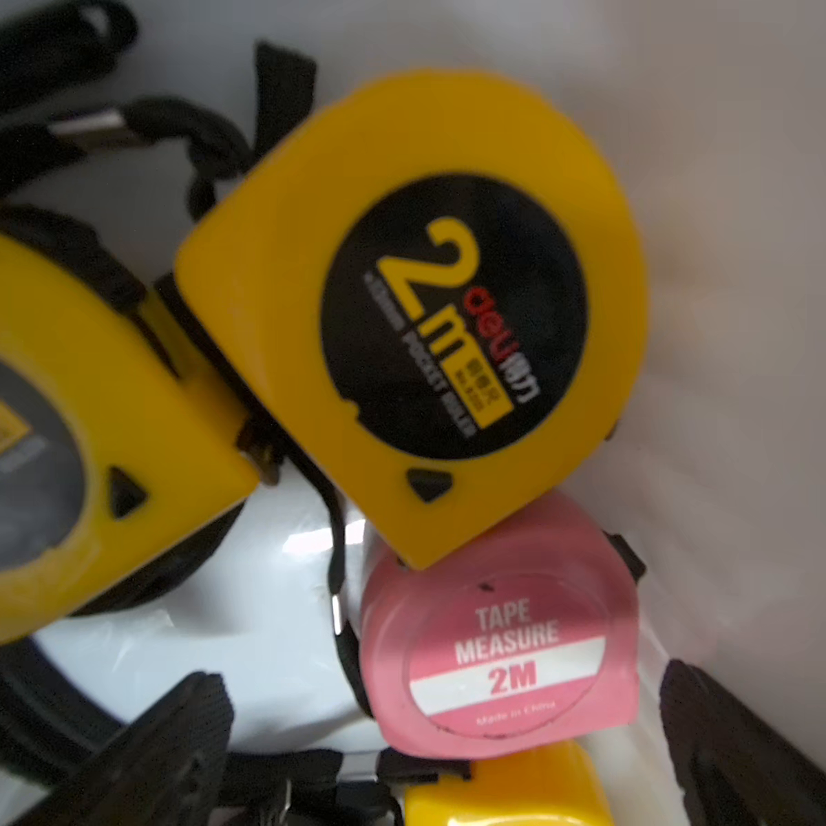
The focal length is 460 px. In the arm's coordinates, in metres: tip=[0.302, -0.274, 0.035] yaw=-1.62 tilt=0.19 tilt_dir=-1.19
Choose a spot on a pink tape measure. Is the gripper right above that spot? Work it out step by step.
Pink tape measure: pixel (500, 642)
Where the gripper would land: (445, 691)
Offset right in the image: about 0.011 m
Offset up in the image: about 0.012 m
Image right, in the arm's axes = (cos(yaw), sin(yaw)) = (cos(-1.62), sin(-1.62)) = (-0.049, -0.999)
Image up, in the arm's axes = (-sin(yaw), cos(yaw)) = (0.999, -0.049)
Move = offset right * image right + offset up * image up = 0.011 * (-0.049, -0.999) + 0.012 * (0.999, -0.049) = (0.011, -0.012) m
Goal = tip + move = (0.302, -0.274) + (0.011, -0.012) = (0.313, -0.286) m
Distance to move = sqrt(0.011^2 + (-0.012)^2) = 0.016 m
Lined up (within 0.02 m)? 0.016 < 0.02, so yes
